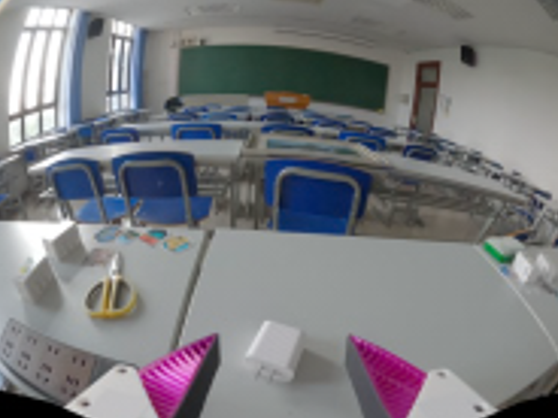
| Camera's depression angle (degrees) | 25 |
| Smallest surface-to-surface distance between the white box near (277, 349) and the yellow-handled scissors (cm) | 16.5 |
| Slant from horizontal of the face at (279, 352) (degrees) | 6 |
